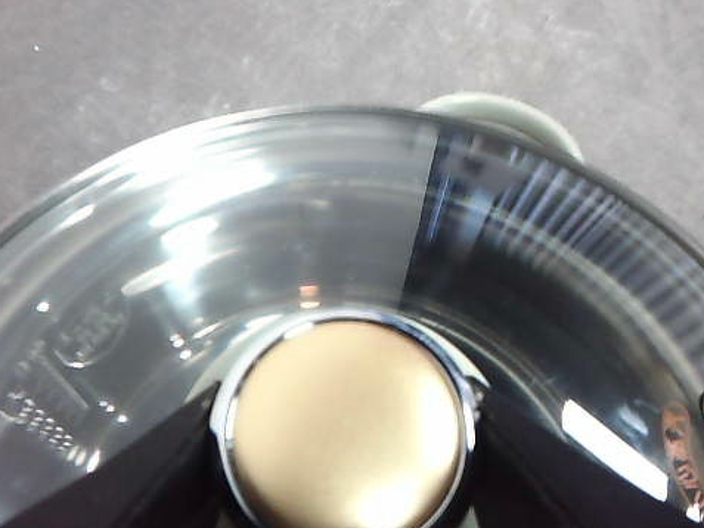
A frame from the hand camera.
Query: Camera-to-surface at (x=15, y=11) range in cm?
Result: 43.6 cm
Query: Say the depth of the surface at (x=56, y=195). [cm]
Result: 19.9 cm
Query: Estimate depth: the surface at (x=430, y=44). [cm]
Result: 43.6 cm
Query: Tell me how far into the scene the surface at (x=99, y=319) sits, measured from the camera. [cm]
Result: 19.7 cm
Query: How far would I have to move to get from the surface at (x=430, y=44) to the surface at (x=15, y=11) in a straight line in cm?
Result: 27.0 cm
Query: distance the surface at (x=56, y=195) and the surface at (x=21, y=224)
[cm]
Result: 1.3 cm
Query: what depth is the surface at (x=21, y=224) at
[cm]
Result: 19.3 cm
